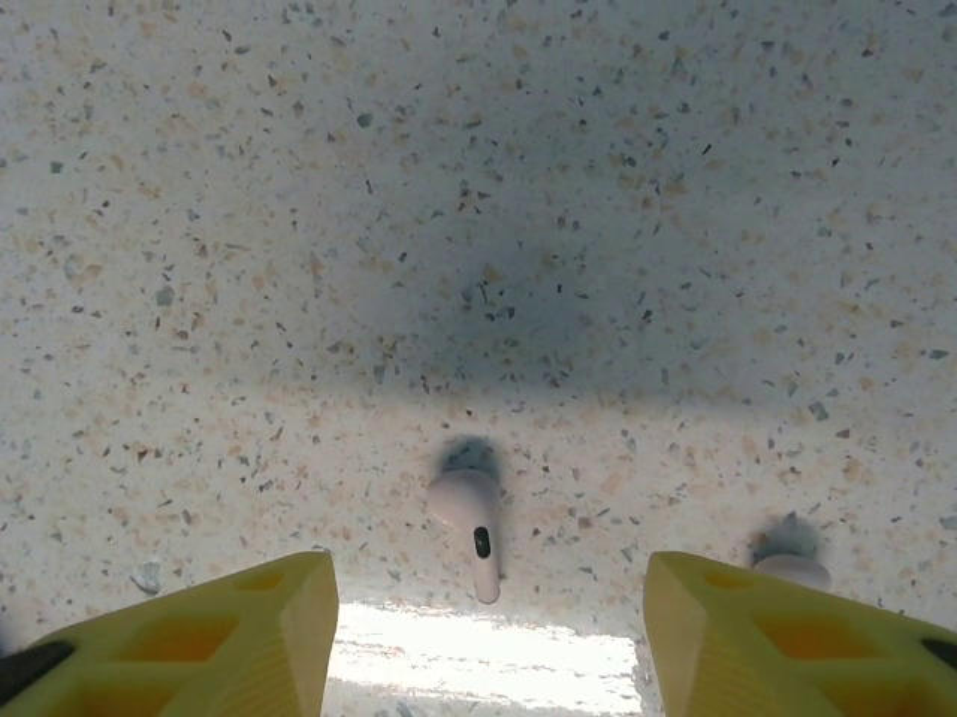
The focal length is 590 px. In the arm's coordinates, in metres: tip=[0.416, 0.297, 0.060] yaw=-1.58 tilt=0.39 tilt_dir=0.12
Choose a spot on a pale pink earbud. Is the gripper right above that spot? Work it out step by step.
Pale pink earbud: at (464, 496)
Going straight down, the gripper lands at: (498, 504)
Gap right in the picture ≈ -0.008 m
Gap up in the picture ≈ 0.002 m
Picture right, in the arm's axes = (cos(yaw), sin(yaw)) = (cos(-1.58), sin(-1.58)) = (-0.009, -1.000)
Picture up, in the arm's axes = (-sin(yaw), cos(yaw)) = (1.000, -0.009)
Move = gap right × picture right + gap up × picture up = -0.008 × (-0.009, -1.000) + 0.002 × (1.000, -0.009) = (0.002, 0.008) m
Goal = tip + move = (0.416, 0.297) + (0.002, 0.008) = (0.418, 0.305) m
Length of the move = √(0.002² + 0.008²) = 0.008 m
Lined up (within 0.02 m)? 0.008 < 0.02, so yes
